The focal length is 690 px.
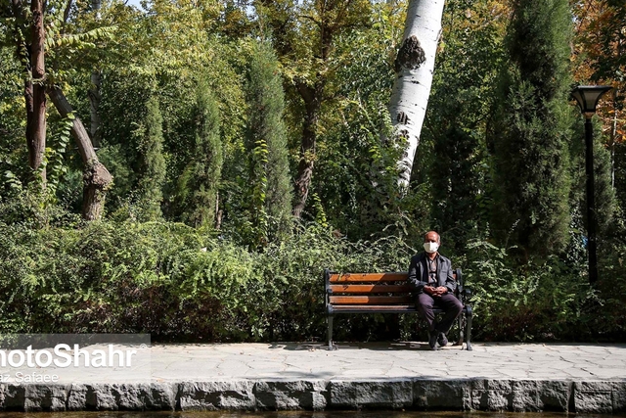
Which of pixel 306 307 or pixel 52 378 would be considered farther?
pixel 306 307

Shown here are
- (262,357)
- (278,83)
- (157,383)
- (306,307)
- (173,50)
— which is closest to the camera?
(157,383)

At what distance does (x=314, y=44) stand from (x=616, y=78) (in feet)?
33.6

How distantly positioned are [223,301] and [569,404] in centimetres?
422

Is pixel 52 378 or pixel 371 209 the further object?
pixel 371 209

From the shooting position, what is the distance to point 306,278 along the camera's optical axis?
8.98 metres

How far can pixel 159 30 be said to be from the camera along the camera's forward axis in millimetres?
18952

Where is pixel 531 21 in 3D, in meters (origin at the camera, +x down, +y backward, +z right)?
(-2.73, -10.12, 3.17)

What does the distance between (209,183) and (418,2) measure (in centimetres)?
1423

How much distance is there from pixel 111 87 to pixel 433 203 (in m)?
19.2

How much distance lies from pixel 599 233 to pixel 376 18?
9826mm

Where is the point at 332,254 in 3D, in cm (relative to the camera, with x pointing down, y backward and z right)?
(61, -936, 26)

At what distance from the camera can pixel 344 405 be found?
618cm

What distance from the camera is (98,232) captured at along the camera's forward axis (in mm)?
8915

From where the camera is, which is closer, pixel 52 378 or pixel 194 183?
pixel 52 378

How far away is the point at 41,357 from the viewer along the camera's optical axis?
24.5 feet

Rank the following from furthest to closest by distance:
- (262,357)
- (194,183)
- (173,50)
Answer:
(194,183)
(173,50)
(262,357)

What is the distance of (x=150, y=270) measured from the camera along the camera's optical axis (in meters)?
8.66

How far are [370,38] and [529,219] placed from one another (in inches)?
439

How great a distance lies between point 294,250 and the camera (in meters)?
9.25

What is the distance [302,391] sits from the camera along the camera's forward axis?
6193mm

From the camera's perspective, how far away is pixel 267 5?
23.9 meters

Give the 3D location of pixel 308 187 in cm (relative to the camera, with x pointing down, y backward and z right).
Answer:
(-75, -2401, -15)
